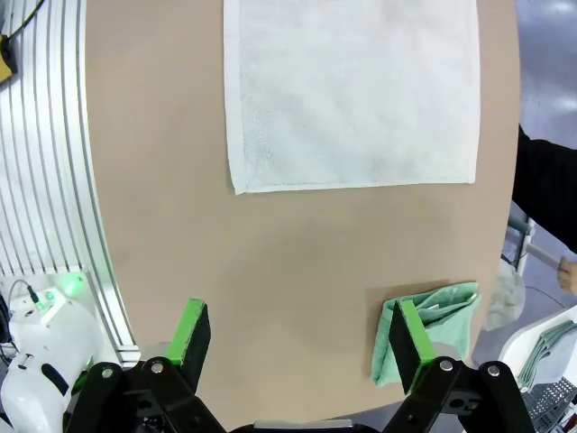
Measured from the camera, the spot at pixel (209,272) is sixteen inches away.
Measured from the camera, the spot at pixel (368,115) is fourteen inches away.
Measured from the camera, the spot at pixel (368,390) is twenty-one inches away.
Measured from the camera, the spot at pixel (483,167) is seventeen inches away.
